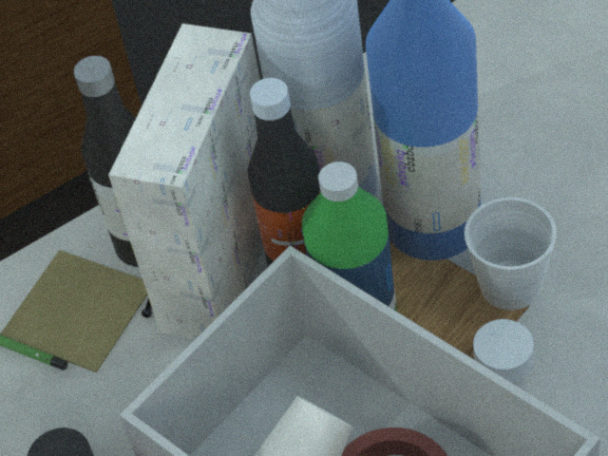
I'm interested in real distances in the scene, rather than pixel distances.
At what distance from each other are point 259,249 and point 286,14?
0.837 ft

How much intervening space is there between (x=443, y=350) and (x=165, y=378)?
0.705 ft

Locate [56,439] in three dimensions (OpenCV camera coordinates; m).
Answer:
(-0.203, 0.173, 1.260)

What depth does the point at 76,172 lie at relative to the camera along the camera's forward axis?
2.74 m

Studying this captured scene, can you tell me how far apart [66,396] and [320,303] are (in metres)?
0.24

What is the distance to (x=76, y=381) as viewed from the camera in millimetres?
1341

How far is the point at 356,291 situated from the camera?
1219 mm

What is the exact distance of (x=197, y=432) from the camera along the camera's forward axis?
1.27m

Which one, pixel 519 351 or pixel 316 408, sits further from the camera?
pixel 519 351

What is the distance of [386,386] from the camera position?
129.7 cm

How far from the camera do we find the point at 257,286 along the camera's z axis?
123.3 centimetres

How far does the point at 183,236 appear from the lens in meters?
1.23

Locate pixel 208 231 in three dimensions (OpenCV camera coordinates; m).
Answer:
(-0.078, 0.003, 1.252)

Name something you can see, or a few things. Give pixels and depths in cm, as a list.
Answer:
- box (193, 180): 119.7 cm
- bottle (350, 233): 122.3 cm

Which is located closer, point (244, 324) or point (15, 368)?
point (244, 324)

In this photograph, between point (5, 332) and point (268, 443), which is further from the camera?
point (5, 332)

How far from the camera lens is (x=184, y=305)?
1313mm

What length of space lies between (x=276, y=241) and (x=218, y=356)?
131 millimetres
